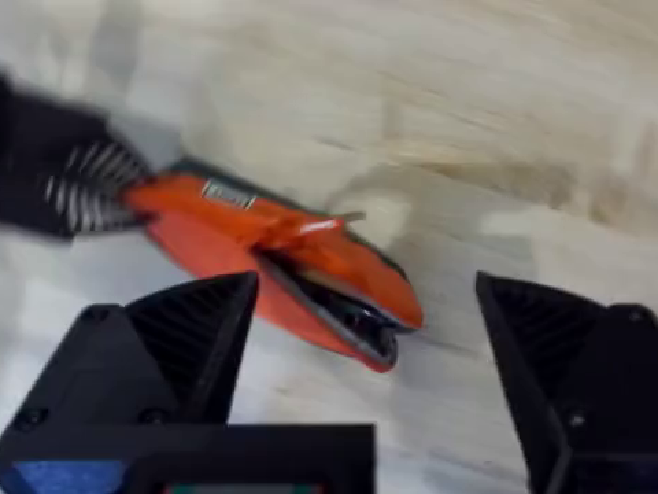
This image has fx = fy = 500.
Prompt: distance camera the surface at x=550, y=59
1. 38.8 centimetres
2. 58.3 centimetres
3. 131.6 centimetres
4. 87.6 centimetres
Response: 1

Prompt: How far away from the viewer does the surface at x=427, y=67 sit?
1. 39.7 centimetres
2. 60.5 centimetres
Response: 1

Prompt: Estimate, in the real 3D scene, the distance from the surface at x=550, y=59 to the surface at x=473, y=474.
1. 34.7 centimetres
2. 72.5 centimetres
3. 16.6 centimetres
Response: 1

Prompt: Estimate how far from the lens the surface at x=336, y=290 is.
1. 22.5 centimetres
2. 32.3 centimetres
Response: 2

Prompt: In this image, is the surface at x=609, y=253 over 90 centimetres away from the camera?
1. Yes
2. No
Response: 2

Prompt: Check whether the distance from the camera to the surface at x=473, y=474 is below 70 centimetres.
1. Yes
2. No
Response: 1

